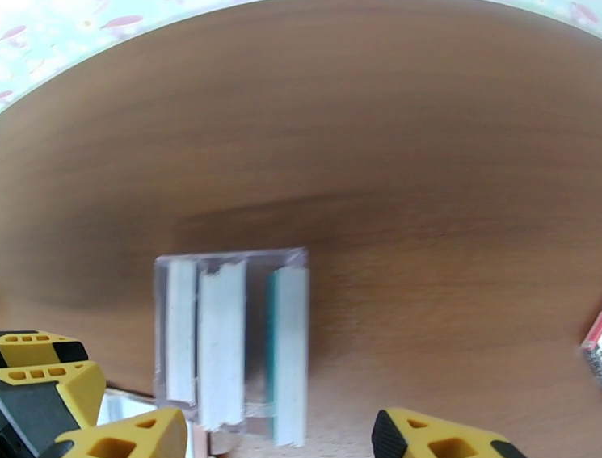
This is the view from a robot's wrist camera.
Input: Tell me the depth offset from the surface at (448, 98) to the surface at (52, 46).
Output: The surface at (52, 46) is farther from the camera than the surface at (448, 98) by 8.5 centimetres.
